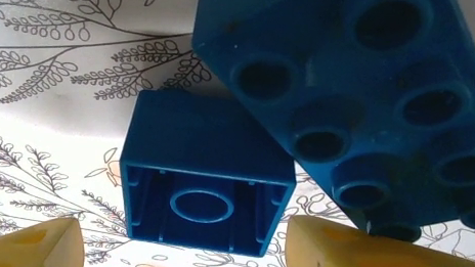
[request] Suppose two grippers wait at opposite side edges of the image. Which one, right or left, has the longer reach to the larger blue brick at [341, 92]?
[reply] Left.
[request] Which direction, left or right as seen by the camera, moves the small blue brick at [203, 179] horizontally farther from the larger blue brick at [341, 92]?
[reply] Left.
